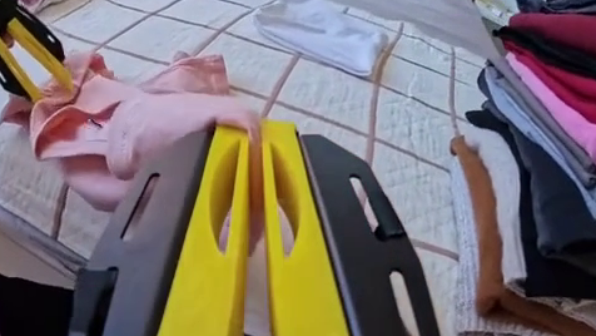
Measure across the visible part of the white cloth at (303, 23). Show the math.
True size ≈ 33.4 cm
Opposite edges: (261, 8), (381, 53)
Size in pixels = sqrt((381 - 261)^2 + (53 - 8)^2) = 128 px
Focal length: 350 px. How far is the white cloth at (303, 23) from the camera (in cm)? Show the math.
Distance = focal length * true size / size in pixels = 350 * 33.4 / 128 = 91.3 cm
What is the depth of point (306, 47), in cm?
83.7
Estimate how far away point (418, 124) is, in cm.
72.7
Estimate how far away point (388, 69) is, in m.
0.88
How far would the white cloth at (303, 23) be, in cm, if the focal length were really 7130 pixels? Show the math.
Distance = focal length * true size / size in pixels = 7130 * 33.4 / 128 = 1860.5 cm
